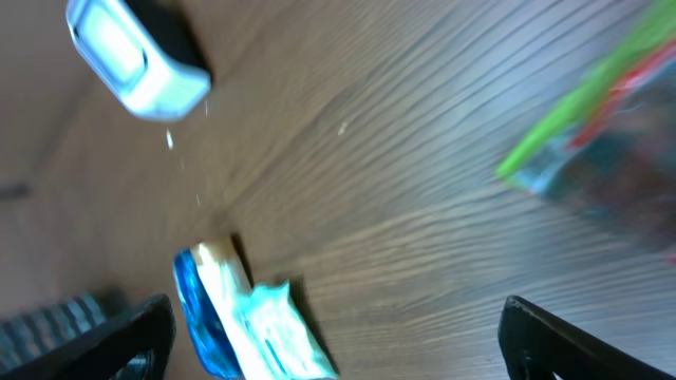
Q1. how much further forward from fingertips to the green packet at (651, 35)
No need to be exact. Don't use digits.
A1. One hundred thirty-seven millimetres.

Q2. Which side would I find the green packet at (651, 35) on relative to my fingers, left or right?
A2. Right.

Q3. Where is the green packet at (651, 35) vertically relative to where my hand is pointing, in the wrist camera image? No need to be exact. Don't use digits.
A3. Up: seventy millimetres.

